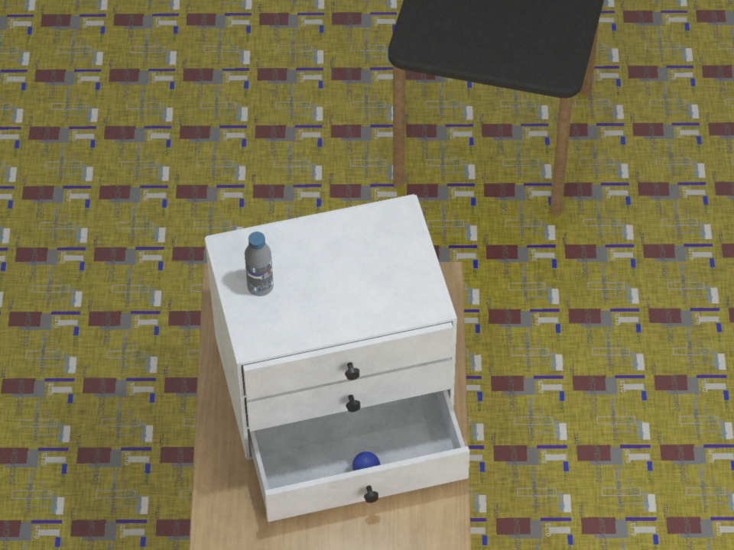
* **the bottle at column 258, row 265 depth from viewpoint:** 14 feet
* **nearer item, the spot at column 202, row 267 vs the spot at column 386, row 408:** The spot at column 386, row 408
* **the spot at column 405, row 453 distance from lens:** 15 feet
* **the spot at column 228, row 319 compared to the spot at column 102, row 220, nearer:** The spot at column 228, row 319
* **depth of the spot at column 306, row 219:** 14 feet
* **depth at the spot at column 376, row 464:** 14 feet
